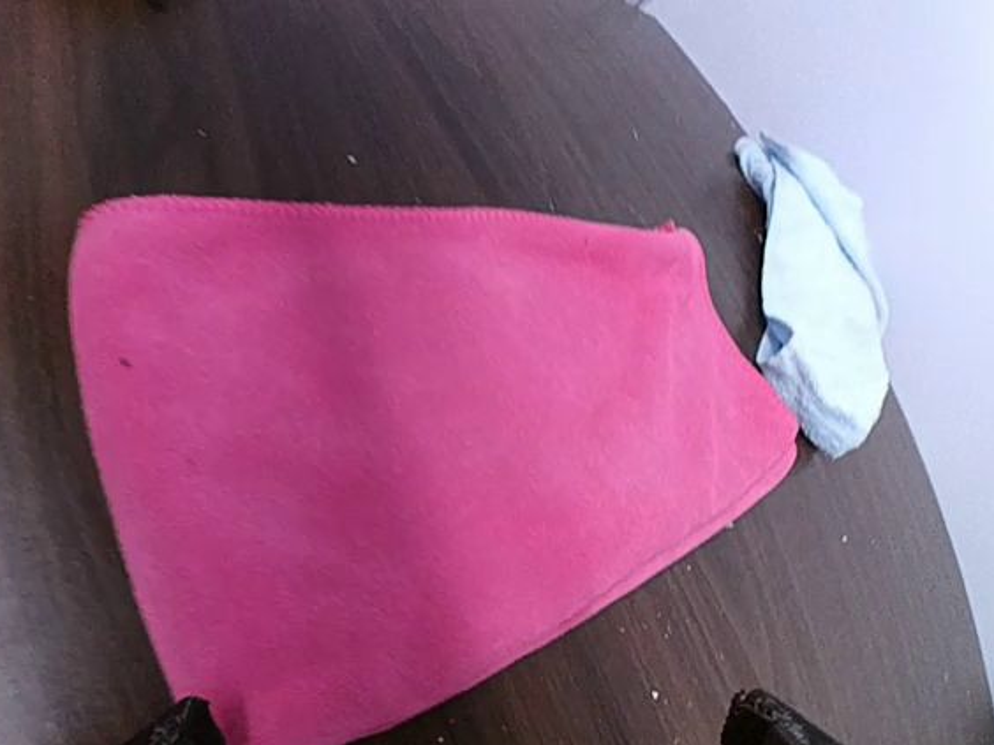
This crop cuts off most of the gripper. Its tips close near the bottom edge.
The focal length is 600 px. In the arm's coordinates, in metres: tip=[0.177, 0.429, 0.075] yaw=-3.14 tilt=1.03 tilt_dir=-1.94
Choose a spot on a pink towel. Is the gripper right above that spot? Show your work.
Pink towel: pixel (400, 439)
Spot straight below the gripper: (378, 733)
Offset right in the image ≈ 0.003 m
Offset up in the image ≈ 0.079 m
Image right, in the arm's axes = (cos(yaw), sin(yaw)) = (cos(-3.14), sin(-3.14)) = (-1.000, -0.002)
Image up, in the arm's axes = (-sin(yaw), cos(yaw)) = (0.002, -1.000)
Move = offset right × image right + offset up × image up = 0.003 × (-1.000, -0.002) + 0.079 × (0.002, -1.000) = (-0.003, -0.079) m
Goal = tip + move = (0.177, 0.429) + (-0.003, -0.079) = (0.174, 0.350) m
Length of the move = √((-0.003)² + (-0.079)²) = 0.079 m
Lined up (within 0.02 m)? 0.079 ≥ 0.02, so no
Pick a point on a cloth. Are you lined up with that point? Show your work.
Cloth: pixel (820, 353)
Spot straight below the gripper: (378, 733)
Offset right in the image ≈ 0.256 m
Offset up in the image ≈ 0.188 m
Image right, in the arm's axes = (cos(yaw), sin(yaw)) = (cos(-3.14), sin(-3.14)) = (-1.000, -0.002)
Image up, in the arm's axes = (-sin(yaw), cos(yaw)) = (0.002, -1.000)
Move = offset right × image right + offset up × image up = 0.256 × (-1.000, -0.002) + 0.188 × (0.002, -1.000) = (-0.256, -0.189) m
Goal = tip + move = (0.177, 0.429) + (-0.256, -0.189) = (-0.079, 0.240) m
Length of the move = √((-0.256)² + (-0.189)²) = 0.318 m
Lined up (within 0.02 m)? 0.318 ≥ 0.02, so no
